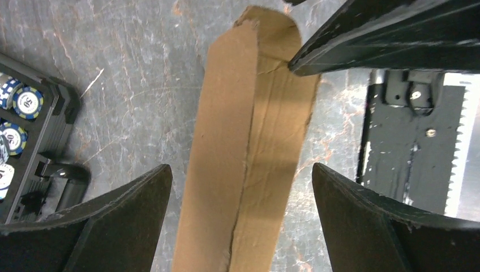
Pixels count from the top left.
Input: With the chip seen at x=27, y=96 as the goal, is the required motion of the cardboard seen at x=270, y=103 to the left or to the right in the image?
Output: Left
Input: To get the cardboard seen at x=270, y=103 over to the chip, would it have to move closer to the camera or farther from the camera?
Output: Farther
